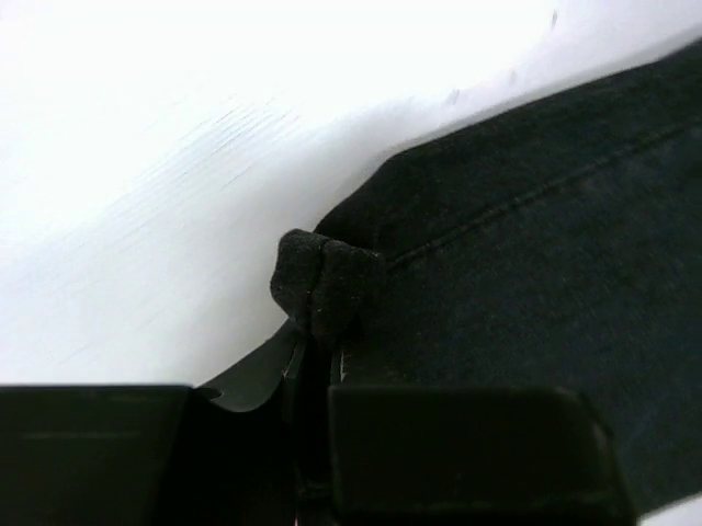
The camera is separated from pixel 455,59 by 5.9 in.
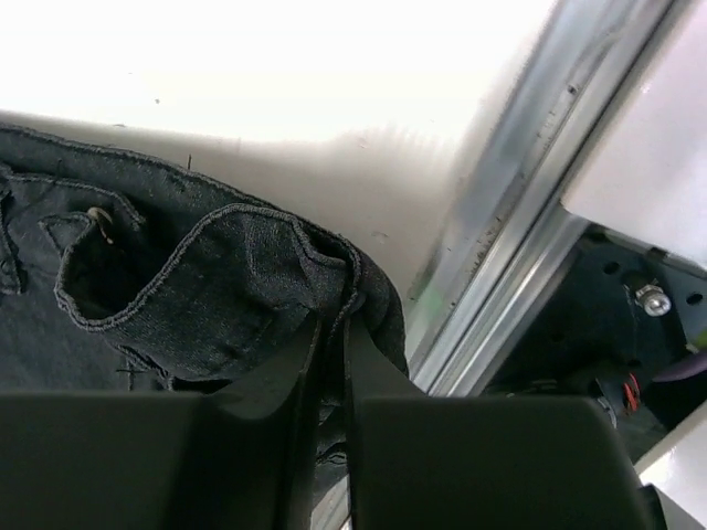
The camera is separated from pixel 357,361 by 4.0 in.
